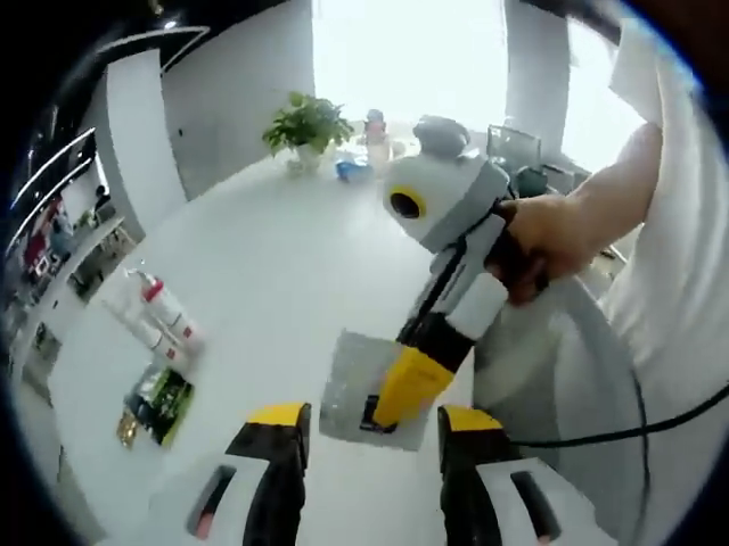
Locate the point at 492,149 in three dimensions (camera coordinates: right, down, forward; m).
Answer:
(0.831, -1.050, 1.331)

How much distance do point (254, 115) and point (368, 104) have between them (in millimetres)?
1205

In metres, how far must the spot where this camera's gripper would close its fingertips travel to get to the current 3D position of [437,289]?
0.08

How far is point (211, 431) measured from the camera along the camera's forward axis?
0.22 meters

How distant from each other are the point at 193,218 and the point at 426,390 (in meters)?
0.96

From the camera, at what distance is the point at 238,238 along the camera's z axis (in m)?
0.53

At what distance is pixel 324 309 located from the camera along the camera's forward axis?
367 mm

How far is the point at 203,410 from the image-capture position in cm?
23.9

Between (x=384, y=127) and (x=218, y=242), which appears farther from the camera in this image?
(x=384, y=127)

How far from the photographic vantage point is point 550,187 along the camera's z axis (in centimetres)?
125.1

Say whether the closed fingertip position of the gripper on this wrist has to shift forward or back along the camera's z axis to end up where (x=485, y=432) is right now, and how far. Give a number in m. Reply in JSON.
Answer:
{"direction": "back", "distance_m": 0.049}

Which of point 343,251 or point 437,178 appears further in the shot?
point 343,251

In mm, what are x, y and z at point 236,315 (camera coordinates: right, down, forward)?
(-234, 31, 357)

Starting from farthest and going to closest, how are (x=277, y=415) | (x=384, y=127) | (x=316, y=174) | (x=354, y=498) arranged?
1. (x=316, y=174)
2. (x=384, y=127)
3. (x=354, y=498)
4. (x=277, y=415)

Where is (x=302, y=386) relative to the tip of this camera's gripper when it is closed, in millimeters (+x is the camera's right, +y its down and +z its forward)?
(-89, 61, 154)

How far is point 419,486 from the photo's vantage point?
194mm

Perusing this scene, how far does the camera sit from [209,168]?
2133 millimetres

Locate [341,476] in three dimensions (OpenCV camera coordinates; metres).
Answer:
(-0.037, 0.190, 0.203)

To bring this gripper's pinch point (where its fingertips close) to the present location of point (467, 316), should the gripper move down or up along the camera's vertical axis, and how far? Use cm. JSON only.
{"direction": "up", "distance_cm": 4.2}

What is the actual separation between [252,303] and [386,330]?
0.767ft

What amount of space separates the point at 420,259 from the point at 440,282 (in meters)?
0.31

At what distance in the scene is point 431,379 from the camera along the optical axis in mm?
105

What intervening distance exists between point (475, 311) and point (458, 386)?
0.21 m

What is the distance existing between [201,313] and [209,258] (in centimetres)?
19.0

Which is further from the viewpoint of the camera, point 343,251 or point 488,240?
point 343,251

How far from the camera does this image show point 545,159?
5.147ft

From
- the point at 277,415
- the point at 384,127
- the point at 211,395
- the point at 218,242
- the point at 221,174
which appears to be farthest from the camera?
the point at 221,174
